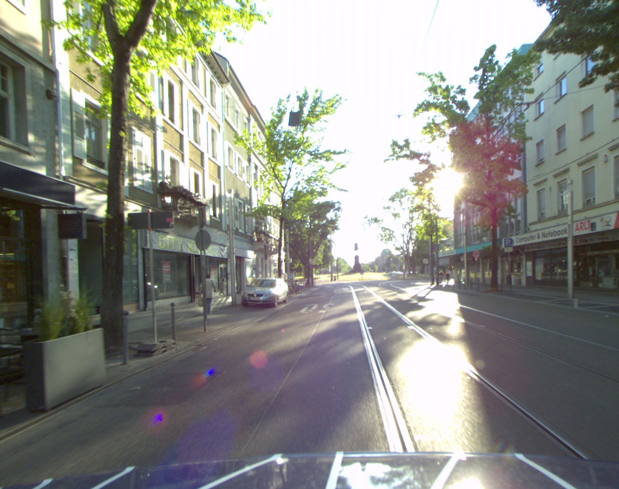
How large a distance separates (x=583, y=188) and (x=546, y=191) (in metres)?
4.36

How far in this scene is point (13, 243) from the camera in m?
10.1

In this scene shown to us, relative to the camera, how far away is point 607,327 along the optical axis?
30.1 feet

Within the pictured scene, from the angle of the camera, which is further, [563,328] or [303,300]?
[303,300]

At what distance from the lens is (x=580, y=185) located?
804 inches

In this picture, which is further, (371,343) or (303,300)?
(303,300)

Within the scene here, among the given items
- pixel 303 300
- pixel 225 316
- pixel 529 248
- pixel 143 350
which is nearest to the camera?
pixel 143 350

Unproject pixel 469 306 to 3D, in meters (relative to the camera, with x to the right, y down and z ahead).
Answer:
(7.56, 2.92, 15.53)

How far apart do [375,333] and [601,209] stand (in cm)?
1773

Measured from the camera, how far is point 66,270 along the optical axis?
1131 centimetres

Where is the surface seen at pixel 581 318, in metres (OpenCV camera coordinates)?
(9.53, 2.56, 11.18)

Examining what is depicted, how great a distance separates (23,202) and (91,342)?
246 inches

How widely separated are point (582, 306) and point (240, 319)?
1477cm

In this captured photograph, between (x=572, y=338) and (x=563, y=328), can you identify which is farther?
(x=563, y=328)

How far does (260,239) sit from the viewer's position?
33114 mm

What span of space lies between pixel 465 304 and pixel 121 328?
15.1 metres

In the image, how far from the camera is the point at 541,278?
25.2 metres

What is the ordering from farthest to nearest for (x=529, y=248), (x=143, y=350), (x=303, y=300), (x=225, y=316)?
(x=529, y=248)
(x=303, y=300)
(x=225, y=316)
(x=143, y=350)

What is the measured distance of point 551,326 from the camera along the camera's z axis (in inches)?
376

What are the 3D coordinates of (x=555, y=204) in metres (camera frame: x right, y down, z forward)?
(17.05, -2.76, 22.99)

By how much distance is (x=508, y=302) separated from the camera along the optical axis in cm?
1732

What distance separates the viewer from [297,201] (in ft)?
71.7

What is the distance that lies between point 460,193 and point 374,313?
42.7 ft
